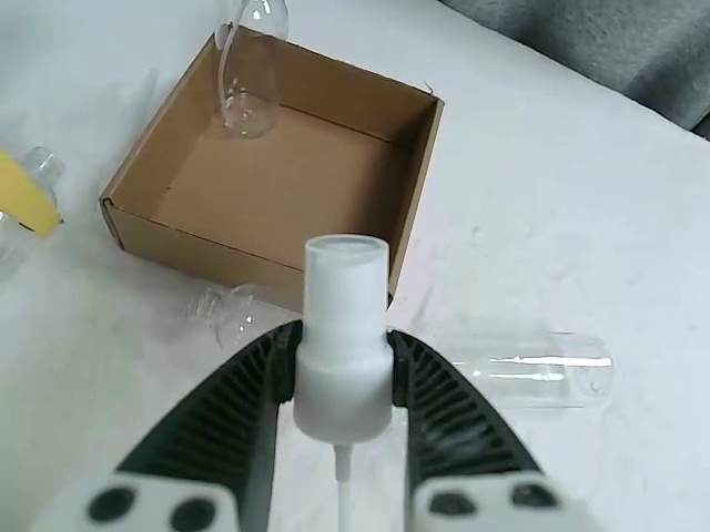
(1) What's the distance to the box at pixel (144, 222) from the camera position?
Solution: around 252 millimeters
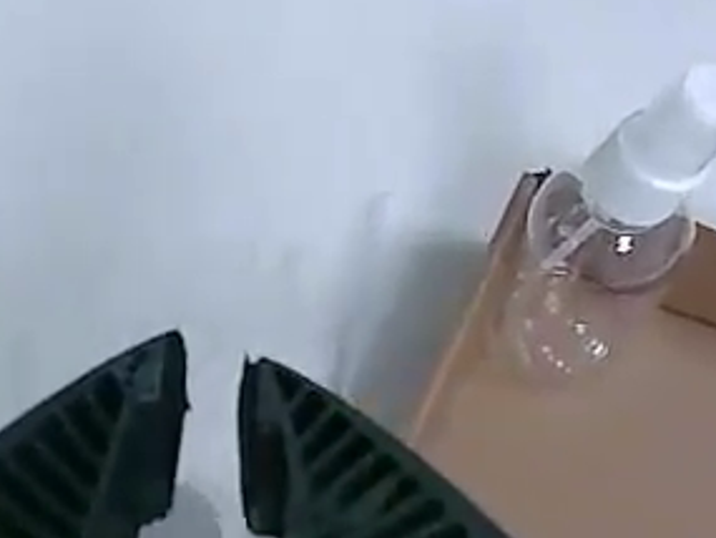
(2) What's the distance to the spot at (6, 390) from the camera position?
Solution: around 382 millimeters
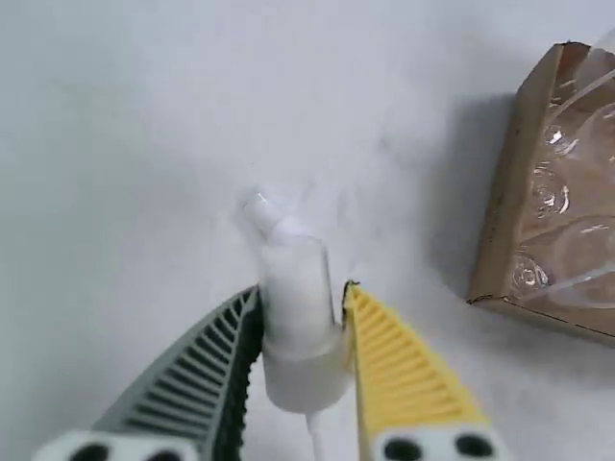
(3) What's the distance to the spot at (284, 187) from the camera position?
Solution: around 297 millimeters
